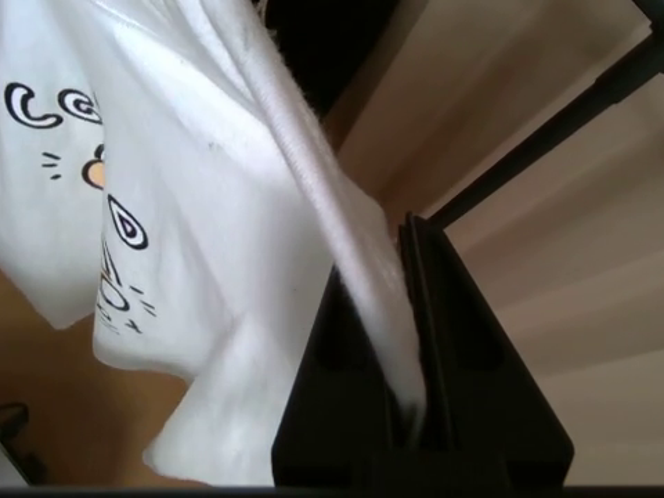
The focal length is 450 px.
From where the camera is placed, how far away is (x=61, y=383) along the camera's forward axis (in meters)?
1.033

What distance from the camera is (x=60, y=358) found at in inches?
41.33

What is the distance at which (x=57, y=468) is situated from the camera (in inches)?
38.10

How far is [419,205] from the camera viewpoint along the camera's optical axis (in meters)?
0.839

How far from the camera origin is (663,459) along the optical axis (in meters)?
0.755

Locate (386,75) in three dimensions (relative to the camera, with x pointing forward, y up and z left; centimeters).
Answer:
(72.9, 28.6, -9.0)

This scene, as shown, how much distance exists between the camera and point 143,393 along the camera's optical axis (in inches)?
42.93

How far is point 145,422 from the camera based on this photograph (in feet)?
3.515

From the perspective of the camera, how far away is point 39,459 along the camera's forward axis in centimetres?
96.4

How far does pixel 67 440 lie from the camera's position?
99.8 cm

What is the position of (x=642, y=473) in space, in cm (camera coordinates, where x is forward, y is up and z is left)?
(80.5, -42.8, -59.1)
